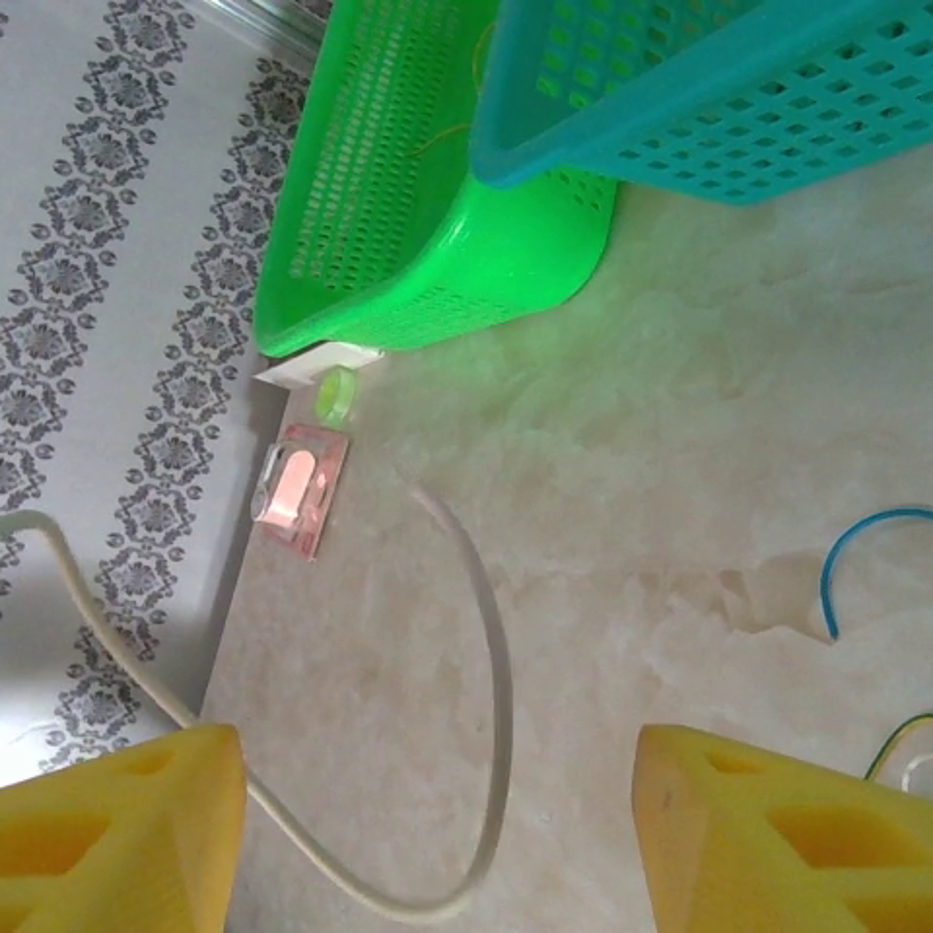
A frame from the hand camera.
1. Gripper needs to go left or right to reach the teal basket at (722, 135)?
Right
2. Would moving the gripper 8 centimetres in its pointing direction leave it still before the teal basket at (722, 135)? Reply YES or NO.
YES
